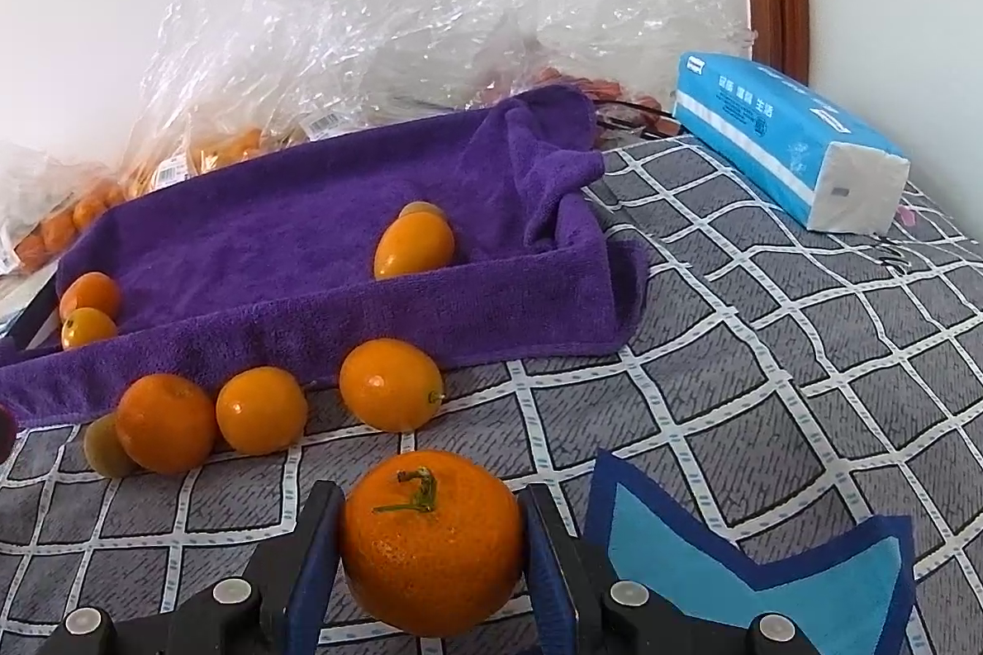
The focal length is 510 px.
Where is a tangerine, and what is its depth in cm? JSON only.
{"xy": [428, 529], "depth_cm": 9.6}
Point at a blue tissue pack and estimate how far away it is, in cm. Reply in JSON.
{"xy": [814, 156], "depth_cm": 18.2}
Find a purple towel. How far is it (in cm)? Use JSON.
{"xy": [239, 268], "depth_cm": 27.7}
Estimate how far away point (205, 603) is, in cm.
7.0
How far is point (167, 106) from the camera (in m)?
0.38
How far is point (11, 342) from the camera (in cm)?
21.9
